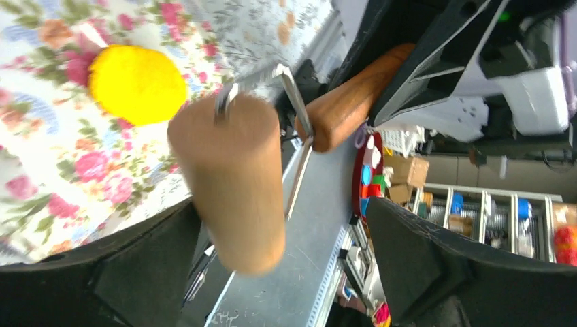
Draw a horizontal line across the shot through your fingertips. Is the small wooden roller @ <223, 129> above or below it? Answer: above
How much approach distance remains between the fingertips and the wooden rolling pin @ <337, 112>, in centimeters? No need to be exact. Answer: 4
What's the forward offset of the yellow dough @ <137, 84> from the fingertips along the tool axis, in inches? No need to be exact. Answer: 7
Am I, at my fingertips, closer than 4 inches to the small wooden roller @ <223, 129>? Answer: yes
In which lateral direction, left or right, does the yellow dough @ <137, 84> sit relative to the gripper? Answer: left
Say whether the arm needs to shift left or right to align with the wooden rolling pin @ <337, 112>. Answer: right
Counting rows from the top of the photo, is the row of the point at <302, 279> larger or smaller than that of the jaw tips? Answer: larger
